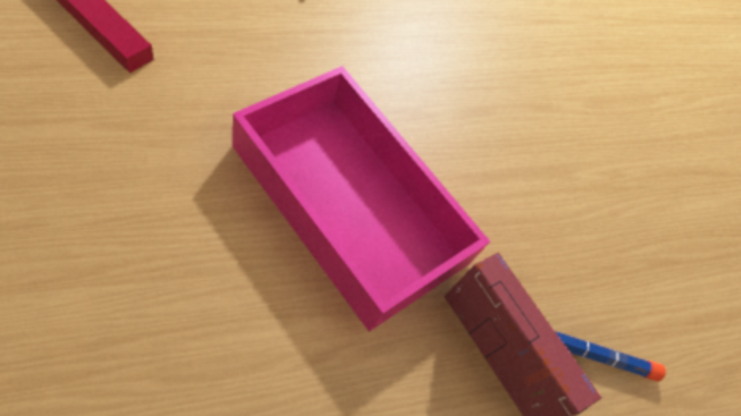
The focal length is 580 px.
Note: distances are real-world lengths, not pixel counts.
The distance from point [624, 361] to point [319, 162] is 200 mm.
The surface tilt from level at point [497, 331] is 90°.
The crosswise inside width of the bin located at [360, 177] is 65 mm.
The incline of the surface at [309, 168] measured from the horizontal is 0°.
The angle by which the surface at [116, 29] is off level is 0°.
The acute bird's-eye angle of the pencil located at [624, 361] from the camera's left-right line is 13°.
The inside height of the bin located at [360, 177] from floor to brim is 25 mm.
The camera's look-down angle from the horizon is 57°.
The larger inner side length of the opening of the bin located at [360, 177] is 124 mm.
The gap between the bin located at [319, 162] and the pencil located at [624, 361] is 38 mm.
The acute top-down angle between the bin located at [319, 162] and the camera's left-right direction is 52°.
